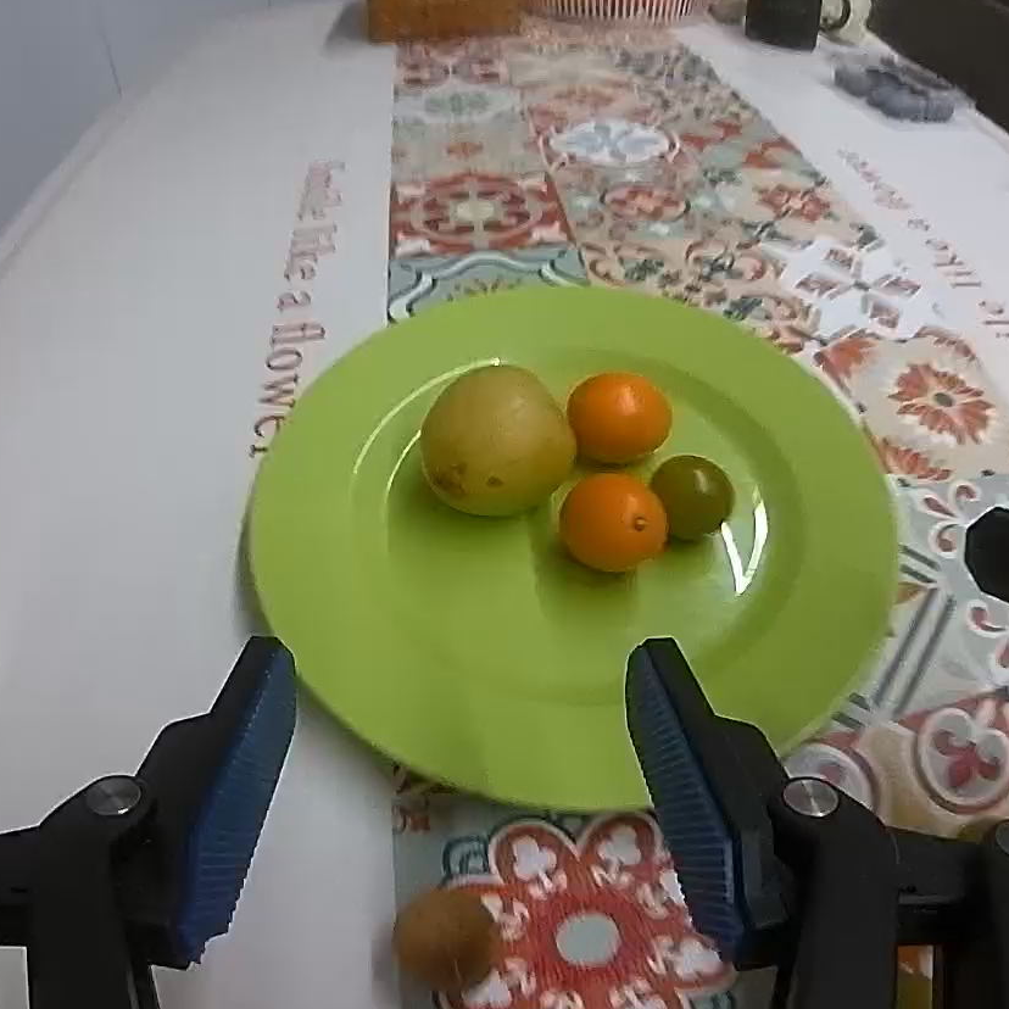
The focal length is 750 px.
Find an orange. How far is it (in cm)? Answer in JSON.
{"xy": [614, 518], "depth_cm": 21.9}
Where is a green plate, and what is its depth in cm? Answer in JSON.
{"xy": [445, 634], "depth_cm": 22.5}
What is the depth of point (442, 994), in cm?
15.7
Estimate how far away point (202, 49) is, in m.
0.765
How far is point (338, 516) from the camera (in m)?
0.251
